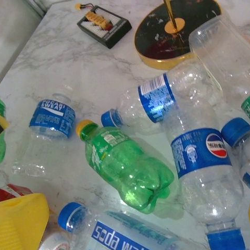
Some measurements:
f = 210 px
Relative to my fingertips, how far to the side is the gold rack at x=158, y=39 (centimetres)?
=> 1.4cm to the right.
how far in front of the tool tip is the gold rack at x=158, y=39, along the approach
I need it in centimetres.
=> 31.0cm.
